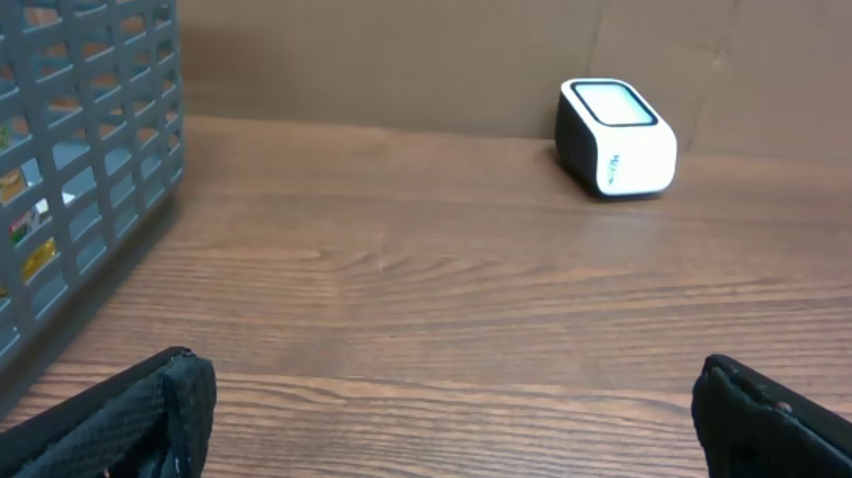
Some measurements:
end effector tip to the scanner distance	42.5 cm
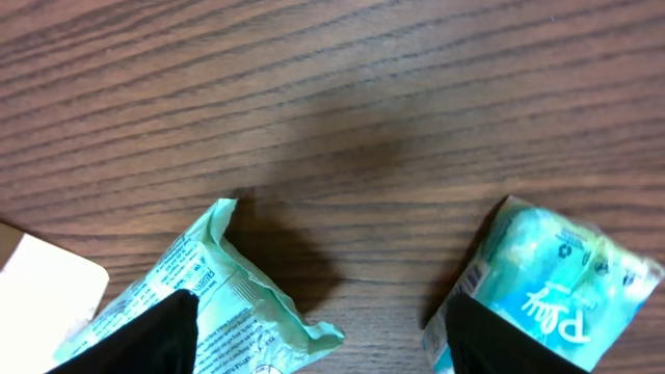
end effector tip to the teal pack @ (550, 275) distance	8.2 cm
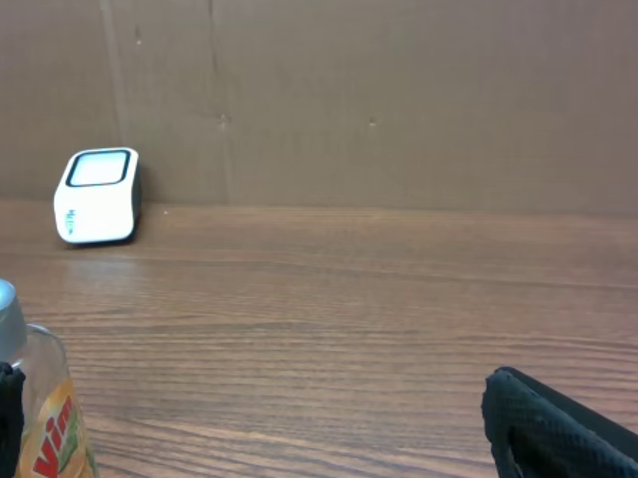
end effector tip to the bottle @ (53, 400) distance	14.2 cm
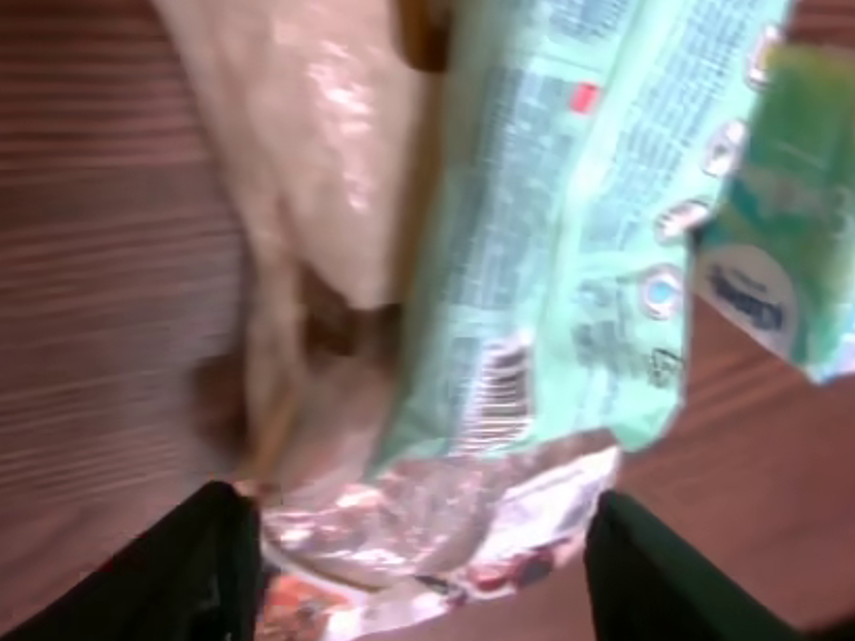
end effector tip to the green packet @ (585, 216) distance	6.9 cm
